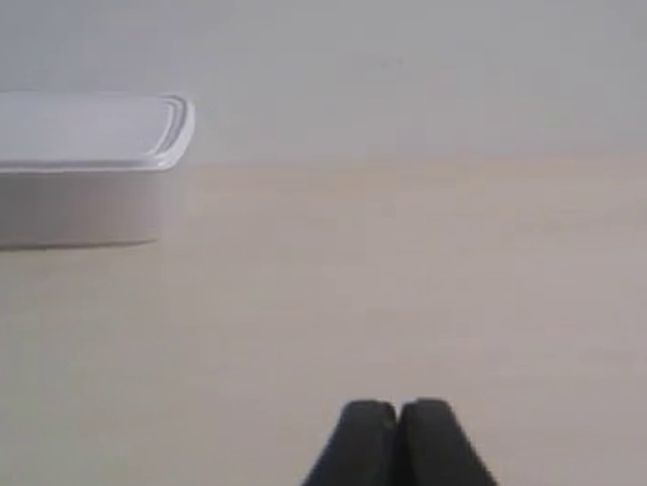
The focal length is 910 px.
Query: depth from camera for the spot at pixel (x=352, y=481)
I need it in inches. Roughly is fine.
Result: 4 inches
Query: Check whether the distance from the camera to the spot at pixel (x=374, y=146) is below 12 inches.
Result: no
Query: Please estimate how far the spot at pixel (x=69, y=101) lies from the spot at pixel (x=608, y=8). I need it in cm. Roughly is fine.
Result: 38 centimeters
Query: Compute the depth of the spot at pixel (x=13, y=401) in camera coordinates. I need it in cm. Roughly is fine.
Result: 47 centimeters
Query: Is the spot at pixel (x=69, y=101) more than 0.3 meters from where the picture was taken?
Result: yes
